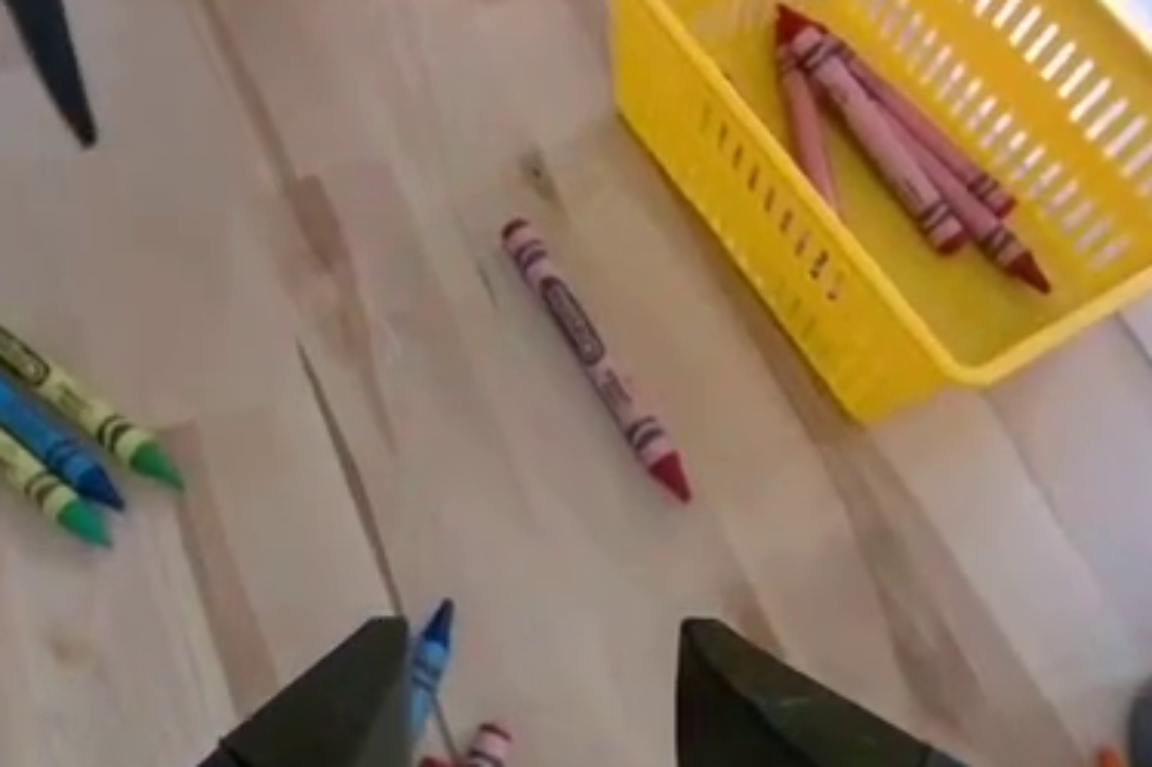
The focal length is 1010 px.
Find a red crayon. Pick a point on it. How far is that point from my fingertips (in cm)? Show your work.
Where the fingertips would meet: at (565, 674), depth ≈ 10.9 cm
Red crayon: at (525, 247), depth ≈ 28.0 cm
Forward = object depth − fingertip depth = 28.0 − 10.9 = 17.1 cm
Right of the fingertips ≈ 0.5 cm
Down from the fingertips ≈ -9.0 cm
Total distance = √(forward² + right² + down²) = √(17.1² + 0.5² + (-9.0)²) = 19.3 cm
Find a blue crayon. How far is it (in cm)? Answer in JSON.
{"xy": [66, 460], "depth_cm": 24.8}
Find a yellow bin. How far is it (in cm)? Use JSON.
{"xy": [1141, 183], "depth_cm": 26.7}
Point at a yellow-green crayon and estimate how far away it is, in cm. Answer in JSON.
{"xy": [47, 377], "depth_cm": 25.7}
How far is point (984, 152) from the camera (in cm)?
30.0
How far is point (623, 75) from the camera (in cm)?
28.8
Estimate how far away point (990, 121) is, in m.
0.295
